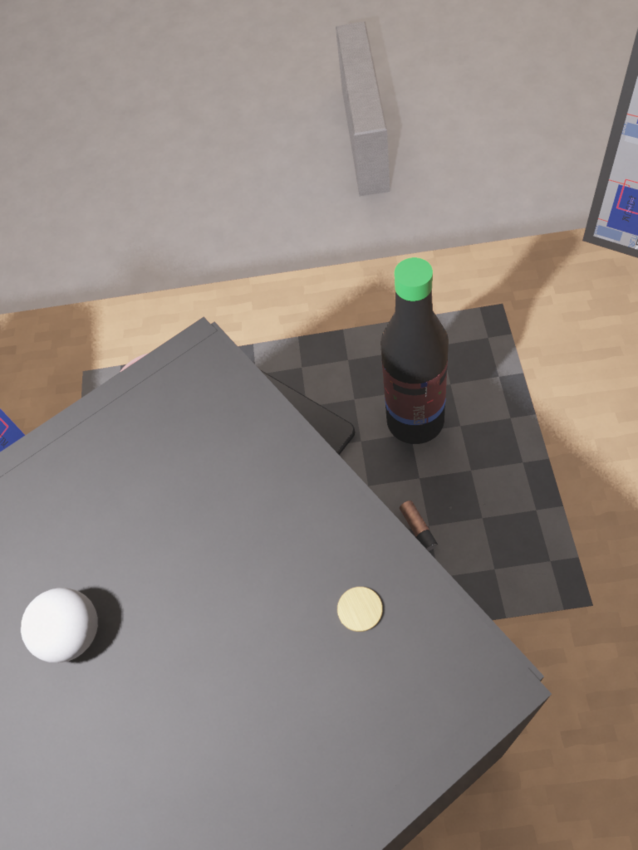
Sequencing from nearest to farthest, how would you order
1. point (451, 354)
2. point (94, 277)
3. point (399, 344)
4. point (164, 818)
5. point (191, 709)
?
point (164, 818) < point (191, 709) < point (399, 344) < point (451, 354) < point (94, 277)

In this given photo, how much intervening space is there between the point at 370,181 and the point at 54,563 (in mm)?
1859

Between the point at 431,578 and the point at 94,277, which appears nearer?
the point at 431,578

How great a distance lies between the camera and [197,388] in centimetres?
51.1

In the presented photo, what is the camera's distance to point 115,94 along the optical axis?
2.539 meters

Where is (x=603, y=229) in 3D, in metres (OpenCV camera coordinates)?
(0.263, -0.181, 0.705)

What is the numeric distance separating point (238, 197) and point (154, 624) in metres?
1.963

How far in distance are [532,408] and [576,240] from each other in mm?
238

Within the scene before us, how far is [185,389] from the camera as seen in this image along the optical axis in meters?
0.511

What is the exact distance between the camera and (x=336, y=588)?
0.432 metres

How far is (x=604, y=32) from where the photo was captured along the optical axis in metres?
2.405

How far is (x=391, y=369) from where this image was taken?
0.680 metres

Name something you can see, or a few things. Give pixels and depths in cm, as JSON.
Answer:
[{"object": "coin", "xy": [360, 609], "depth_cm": 42.2}, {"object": "ball", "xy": [59, 625], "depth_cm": 40.1}]

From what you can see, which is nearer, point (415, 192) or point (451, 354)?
point (451, 354)

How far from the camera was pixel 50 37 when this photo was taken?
274.3 cm

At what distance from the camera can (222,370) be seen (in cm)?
51.6

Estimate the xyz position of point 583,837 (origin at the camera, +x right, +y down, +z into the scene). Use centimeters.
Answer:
(20.7, 32.2, 59.6)

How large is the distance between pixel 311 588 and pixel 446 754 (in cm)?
11.1
